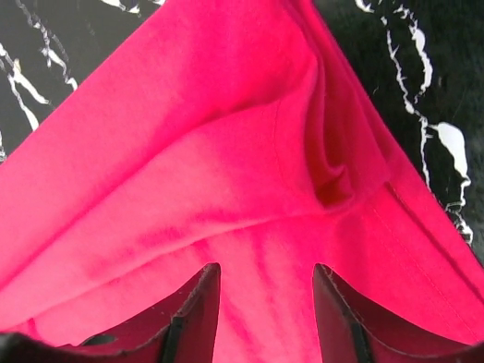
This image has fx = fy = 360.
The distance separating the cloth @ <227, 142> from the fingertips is 7.2 cm.
